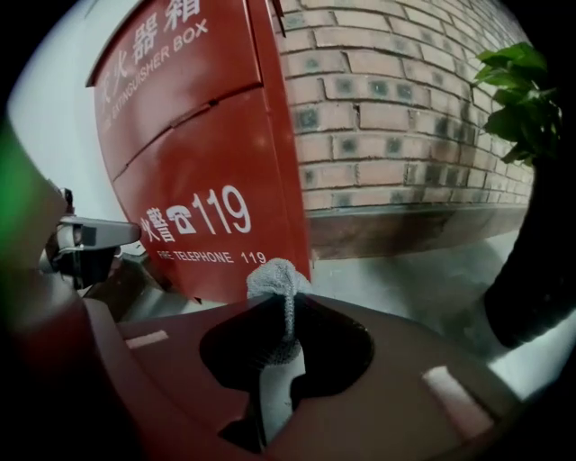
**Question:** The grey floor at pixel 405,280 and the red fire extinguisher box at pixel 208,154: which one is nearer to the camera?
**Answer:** The red fire extinguisher box

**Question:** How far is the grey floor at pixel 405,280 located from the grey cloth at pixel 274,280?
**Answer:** 38.1 cm

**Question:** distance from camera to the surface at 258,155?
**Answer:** 9.9 cm

